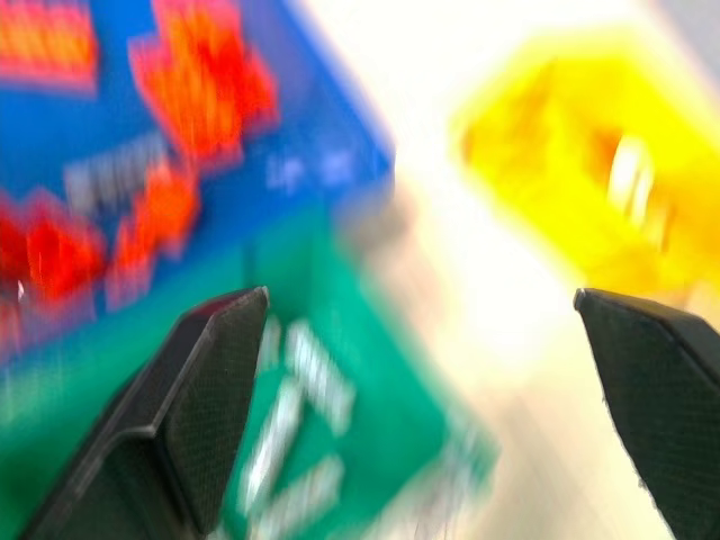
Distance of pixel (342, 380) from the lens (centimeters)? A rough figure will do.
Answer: 21 centimeters, roughly.
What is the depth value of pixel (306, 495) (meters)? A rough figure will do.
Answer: About 0.19 meters from the camera.
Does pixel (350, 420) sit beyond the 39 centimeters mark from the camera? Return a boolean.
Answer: False
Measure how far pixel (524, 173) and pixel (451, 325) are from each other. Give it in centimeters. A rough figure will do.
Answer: They're about 10 centimeters apart.
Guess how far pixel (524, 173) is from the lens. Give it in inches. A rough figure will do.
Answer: It's about 10 inches away.
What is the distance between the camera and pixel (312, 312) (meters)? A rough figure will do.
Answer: It's 0.21 meters away.
